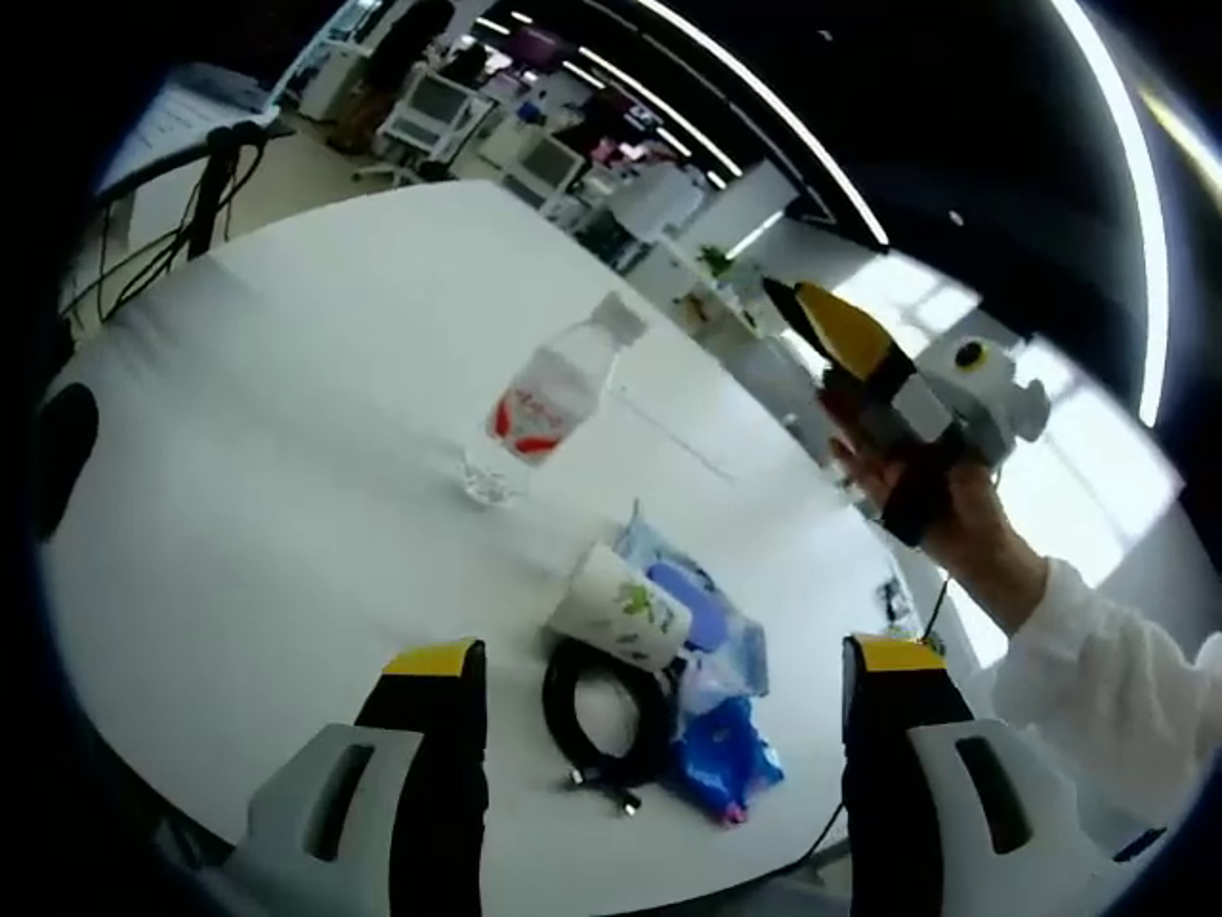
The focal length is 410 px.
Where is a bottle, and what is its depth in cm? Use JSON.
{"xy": [554, 392], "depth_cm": 22.2}
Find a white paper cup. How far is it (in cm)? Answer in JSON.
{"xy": [613, 610], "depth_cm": 22.9}
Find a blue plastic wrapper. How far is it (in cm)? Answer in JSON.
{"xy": [728, 763], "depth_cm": 25.4}
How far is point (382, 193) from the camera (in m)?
0.403
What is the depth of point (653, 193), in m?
2.169
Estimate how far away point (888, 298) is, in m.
3.330
